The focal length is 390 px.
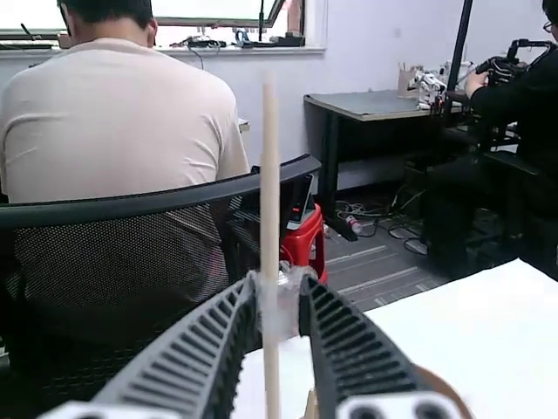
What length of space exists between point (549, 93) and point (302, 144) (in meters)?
1.405

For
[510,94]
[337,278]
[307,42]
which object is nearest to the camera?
[510,94]

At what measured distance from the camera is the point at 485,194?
1.574 metres

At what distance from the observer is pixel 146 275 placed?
570 millimetres

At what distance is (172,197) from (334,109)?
1747mm

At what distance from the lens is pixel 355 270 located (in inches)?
73.13

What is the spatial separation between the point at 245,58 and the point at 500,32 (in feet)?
6.118

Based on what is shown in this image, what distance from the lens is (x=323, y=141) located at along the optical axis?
2.326m

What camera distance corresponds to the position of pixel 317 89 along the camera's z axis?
2336mm

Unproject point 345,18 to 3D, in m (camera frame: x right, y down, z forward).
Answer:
(0.375, -1.092, 2.256)

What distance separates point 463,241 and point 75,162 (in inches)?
66.14

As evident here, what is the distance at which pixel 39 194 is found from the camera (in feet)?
1.913

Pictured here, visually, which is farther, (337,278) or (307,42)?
(307,42)

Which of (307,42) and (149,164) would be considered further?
(307,42)

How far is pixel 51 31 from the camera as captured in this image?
1813 millimetres

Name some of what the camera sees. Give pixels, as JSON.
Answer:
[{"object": "single chopstick", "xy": [268, 174]}]

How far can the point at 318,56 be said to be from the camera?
226.9 cm

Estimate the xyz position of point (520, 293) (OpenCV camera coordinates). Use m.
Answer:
(0.348, 0.121, 0.573)
